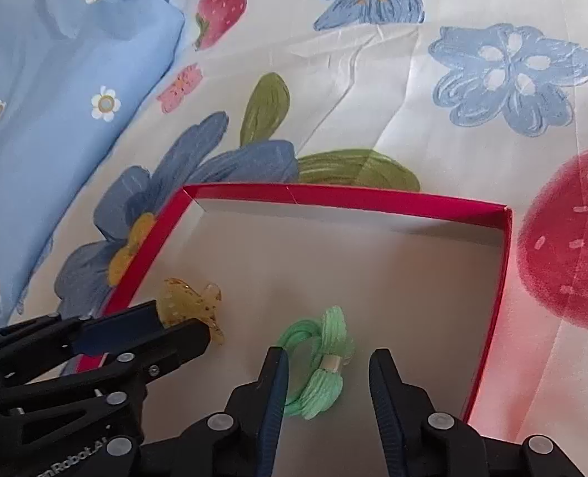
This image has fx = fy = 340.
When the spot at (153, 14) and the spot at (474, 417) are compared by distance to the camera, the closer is the spot at (474, 417).
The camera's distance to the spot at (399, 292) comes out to 143 mm.
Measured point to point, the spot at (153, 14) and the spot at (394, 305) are 540 mm apart.
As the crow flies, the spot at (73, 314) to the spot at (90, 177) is 223 mm.
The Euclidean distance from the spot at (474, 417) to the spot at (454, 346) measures 30 mm.
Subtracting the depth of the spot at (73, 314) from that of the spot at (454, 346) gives -163 mm.
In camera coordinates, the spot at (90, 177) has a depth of 420 mm.
